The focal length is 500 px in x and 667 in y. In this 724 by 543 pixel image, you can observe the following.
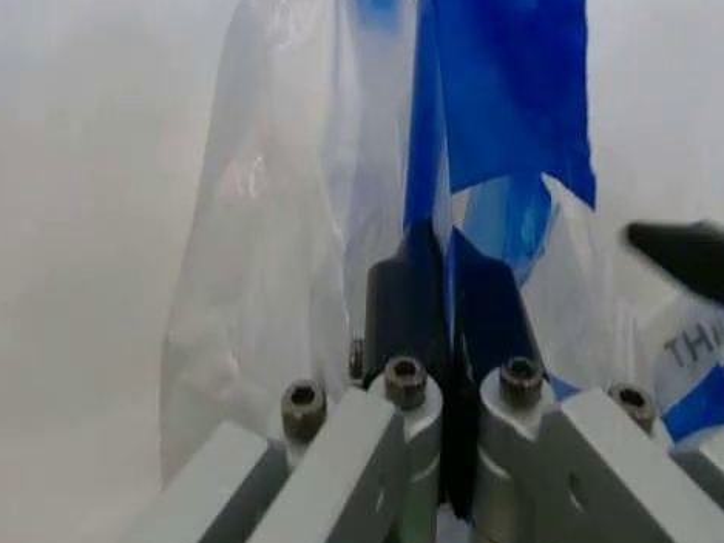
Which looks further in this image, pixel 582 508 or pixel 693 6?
pixel 693 6

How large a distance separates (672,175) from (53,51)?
0.49 metres

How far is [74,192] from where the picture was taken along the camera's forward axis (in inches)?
10.54

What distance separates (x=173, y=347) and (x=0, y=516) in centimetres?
17.1

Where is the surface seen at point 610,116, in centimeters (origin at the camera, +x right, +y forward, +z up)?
(19.9, 38.5, 9.3)

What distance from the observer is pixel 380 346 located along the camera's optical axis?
0.10 meters

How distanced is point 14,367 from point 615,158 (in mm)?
453

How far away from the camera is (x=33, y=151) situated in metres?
0.25

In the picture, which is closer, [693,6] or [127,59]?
[127,59]

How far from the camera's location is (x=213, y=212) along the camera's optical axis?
0.971 feet

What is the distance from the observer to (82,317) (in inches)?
12.15

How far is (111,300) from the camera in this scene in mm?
310

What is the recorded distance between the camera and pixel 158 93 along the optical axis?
256 mm

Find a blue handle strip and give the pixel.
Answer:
(491, 73)

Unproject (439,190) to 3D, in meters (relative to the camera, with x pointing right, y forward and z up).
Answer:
(0.021, 0.132, 0.016)

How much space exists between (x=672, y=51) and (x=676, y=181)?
0.13 metres

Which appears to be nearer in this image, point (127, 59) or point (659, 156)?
point (127, 59)

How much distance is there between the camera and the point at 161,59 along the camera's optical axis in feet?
0.81
